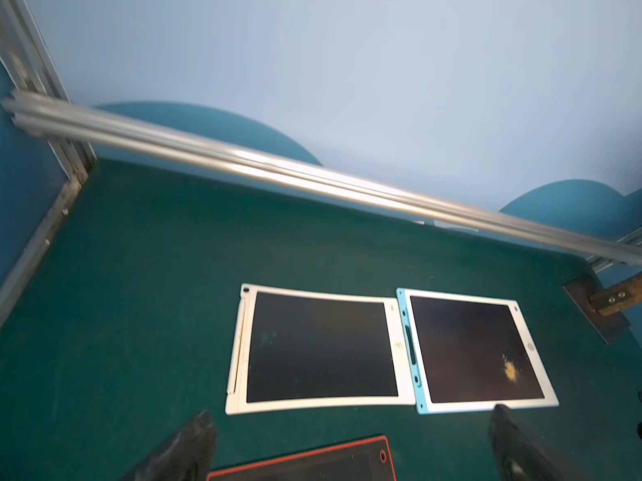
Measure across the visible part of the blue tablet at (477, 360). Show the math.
Real span ≈ 18.4 cm
Opposite edges: (474, 296), (481, 410)
Apparent span = √((481 - 474)² + (410 - 296)²) = 114 px
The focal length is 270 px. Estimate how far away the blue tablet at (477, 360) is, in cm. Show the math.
Distance = focal length × real span / apparent span = 270 × 18.4 / 114 = 43.6 cm
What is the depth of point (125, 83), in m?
0.367
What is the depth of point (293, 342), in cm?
37.3
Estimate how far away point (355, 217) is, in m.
0.536
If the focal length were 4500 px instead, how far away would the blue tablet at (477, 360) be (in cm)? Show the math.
Distance = focal length × real span / apparent span = 4500 × 18.4 / 114 = 726.3 cm
